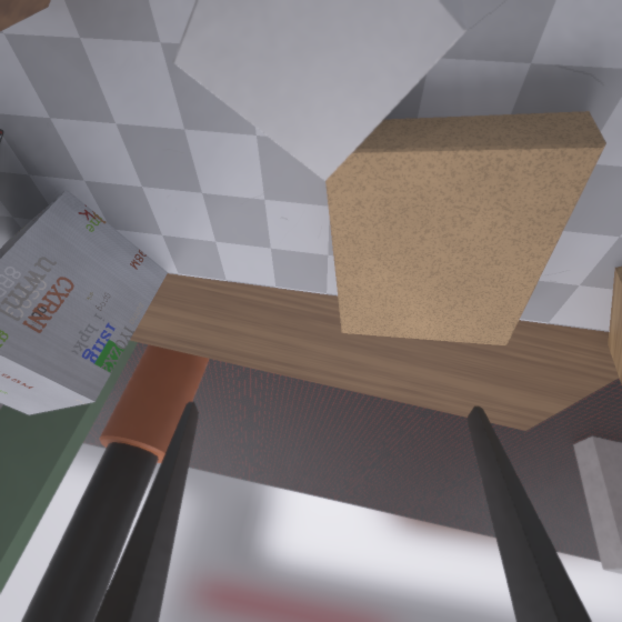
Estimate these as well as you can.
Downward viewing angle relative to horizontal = 37 deg
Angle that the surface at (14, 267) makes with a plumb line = 0 deg
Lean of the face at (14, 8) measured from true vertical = 0 deg
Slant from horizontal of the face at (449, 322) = 0 deg
